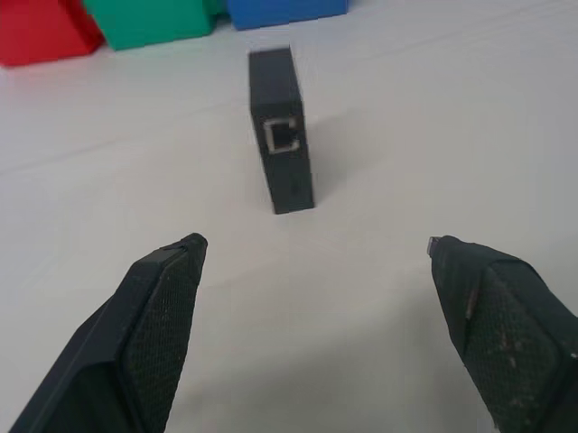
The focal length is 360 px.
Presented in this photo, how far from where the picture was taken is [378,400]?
85mm

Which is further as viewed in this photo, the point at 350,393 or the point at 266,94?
the point at 266,94

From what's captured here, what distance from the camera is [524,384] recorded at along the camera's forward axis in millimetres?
61

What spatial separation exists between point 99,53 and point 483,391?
412mm

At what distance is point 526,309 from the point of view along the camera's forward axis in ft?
0.201

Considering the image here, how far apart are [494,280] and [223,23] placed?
0.363 m

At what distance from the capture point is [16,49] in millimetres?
343

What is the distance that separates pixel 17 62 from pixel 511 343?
464mm

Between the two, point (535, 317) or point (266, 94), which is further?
point (266, 94)

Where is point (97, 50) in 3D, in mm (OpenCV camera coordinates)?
(-194, -170, 357)

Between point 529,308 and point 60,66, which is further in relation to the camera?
point 60,66

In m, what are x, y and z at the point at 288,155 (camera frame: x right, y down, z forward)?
(0.000, -0.025, 0.141)

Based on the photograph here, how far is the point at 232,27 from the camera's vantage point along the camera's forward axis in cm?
33.8

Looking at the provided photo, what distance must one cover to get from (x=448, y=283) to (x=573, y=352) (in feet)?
0.108

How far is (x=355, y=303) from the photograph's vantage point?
0.115 metres

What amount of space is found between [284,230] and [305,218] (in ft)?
0.036

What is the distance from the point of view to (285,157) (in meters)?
0.141

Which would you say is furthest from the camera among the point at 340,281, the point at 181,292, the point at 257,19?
the point at 257,19

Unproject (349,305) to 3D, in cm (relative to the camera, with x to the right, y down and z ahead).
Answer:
(1.9, 2.8, 11.5)

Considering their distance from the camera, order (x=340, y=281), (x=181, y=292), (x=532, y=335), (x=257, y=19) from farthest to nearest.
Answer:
1. (x=257, y=19)
2. (x=340, y=281)
3. (x=181, y=292)
4. (x=532, y=335)

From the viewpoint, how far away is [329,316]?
0.367 ft

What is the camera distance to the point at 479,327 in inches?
2.89

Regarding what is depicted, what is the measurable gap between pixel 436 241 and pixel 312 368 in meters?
0.048
